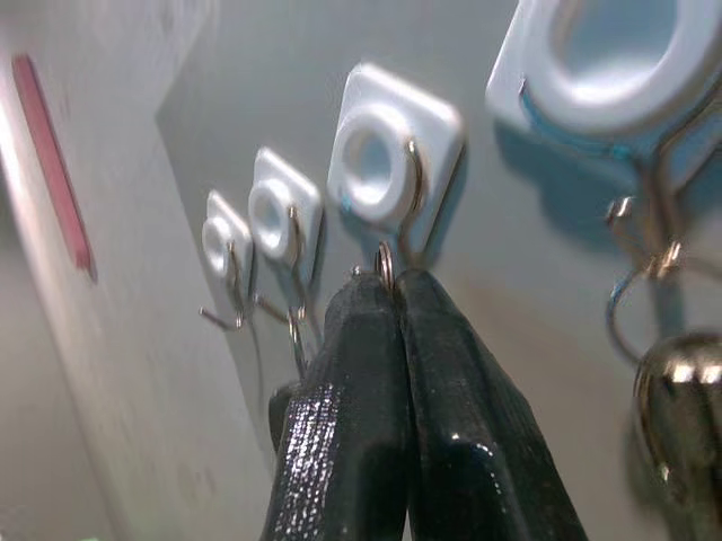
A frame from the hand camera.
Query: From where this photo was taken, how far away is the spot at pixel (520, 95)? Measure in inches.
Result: ~3.3 in
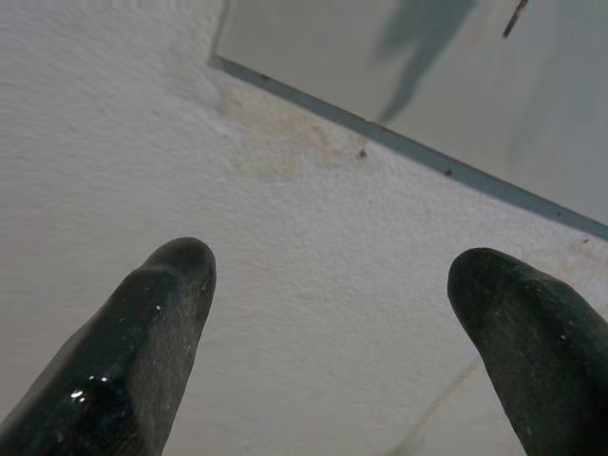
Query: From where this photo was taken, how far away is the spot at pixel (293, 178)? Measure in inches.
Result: ~7.6 in
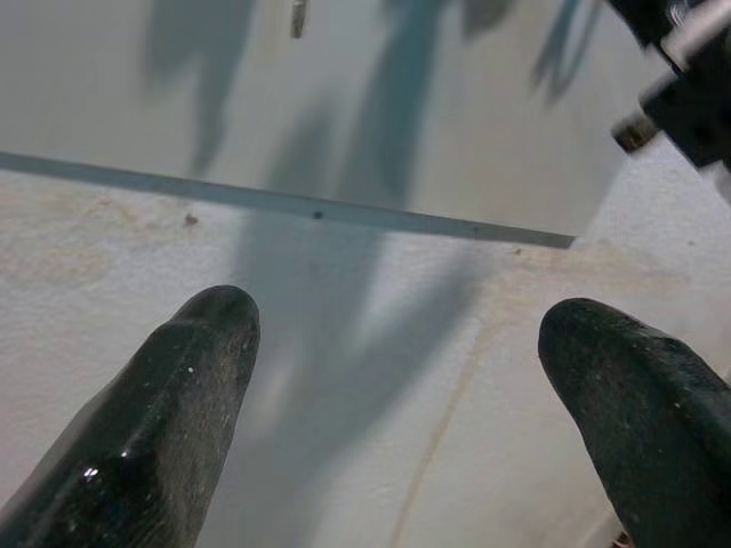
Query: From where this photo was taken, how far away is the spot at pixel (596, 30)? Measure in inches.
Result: ~6.9 in
